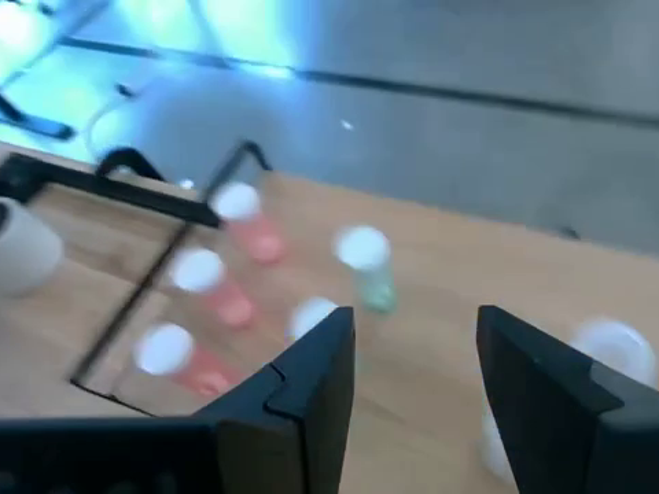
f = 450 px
distance gripper fingertips→the pink bottle seen at (236, 198)?
Options: 0.20 m | 0.10 m

0.20 m

Q: lateral offset of the white cap seen at (162, 349) from the end effector's fingertips.
Options: 0.12 m to the left | 0.12 m to the right

0.12 m to the left

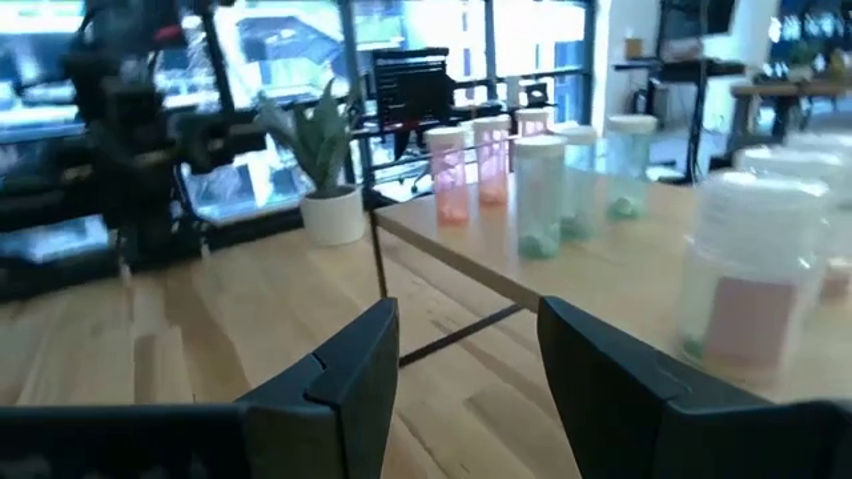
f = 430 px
distance gripper fingertips→the pink bottle seen at (445, 139)?
Options: 0.18 m | 0.09 m

0.18 m

Q: lateral offset of the white cap seen at (626, 124) from the end effector's fingertips.
Options: 0.10 m to the right | 0.10 m to the left

0.10 m to the right

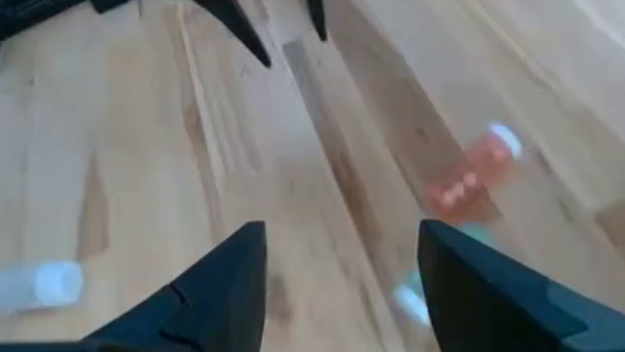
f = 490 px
distance gripper fingertips→the white cap seen at (58, 283)?
Options: 0.31 m | 0.52 m

0.31 m

Q: lateral offset of the orange bottle from the end effector's fingertips.
Options: 0.11 m to the left | 0.11 m to the right

0.11 m to the right

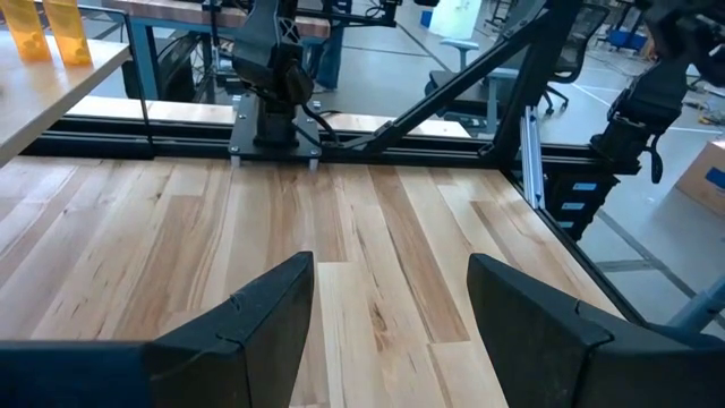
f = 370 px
distance gripper fingertips→the bottle seen at (71, 43)?
Options: 0.63 m | 0.39 m

0.39 m

